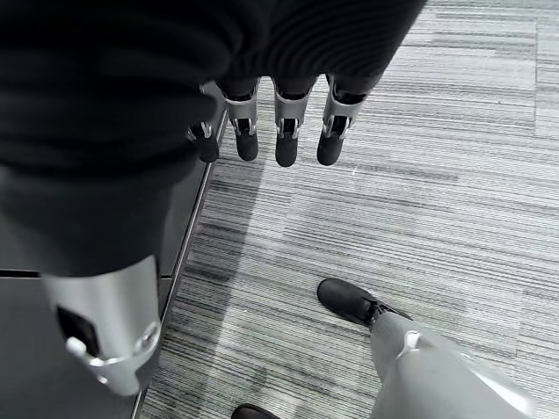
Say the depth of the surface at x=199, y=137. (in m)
0.148 m.

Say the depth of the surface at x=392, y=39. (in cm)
7.5 cm.

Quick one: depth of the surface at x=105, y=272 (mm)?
62 mm.

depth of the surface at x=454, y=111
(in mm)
626 mm.

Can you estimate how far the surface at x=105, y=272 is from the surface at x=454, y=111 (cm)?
73.2 cm.

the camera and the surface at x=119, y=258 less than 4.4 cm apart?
No.

